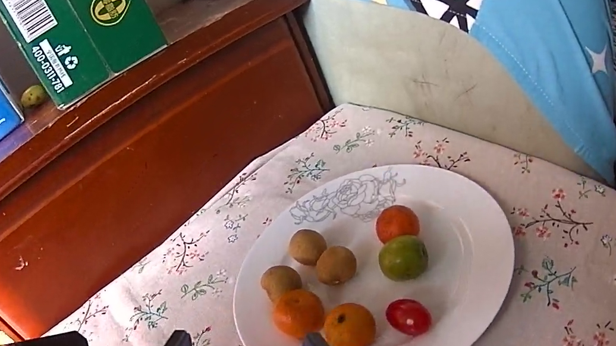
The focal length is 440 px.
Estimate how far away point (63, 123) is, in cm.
35.8
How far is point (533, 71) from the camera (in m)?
0.24
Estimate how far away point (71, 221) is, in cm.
41.3
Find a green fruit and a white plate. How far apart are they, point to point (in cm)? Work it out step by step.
Green fruit: at (402, 257), depth ≈ 26.6 cm
White plate: at (465, 230), depth ≈ 28.0 cm
Gap in the image plane ≈ 5.6 cm
Depth gap = 28.0 - 26.6 = 1.4 cm
Straight-line distance = sqrt(gap in the image plane^2 + depth gap^2) = sqrt(5.6^2 + 1.4^2) = 5.8 cm
